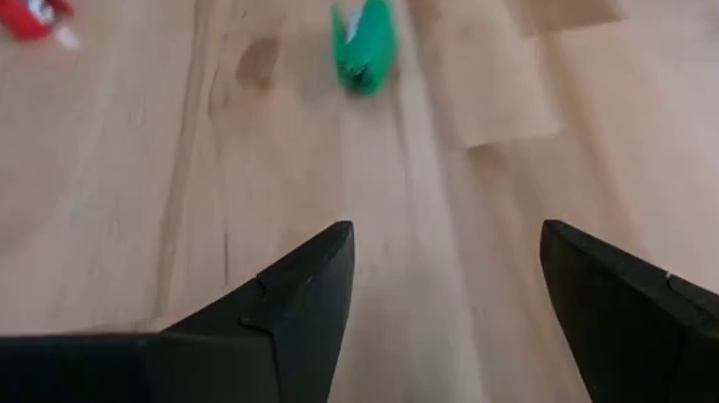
**Which direction, right or left, would a robot push the red stapler @ (26,0) to get it to the green stapler @ (364,43)?
(A) left
(B) right**
B

**Is the green stapler @ (364,43) narrow enough to grasp if the fingers open to 40 millimeters?
(A) Yes
(B) No**
A

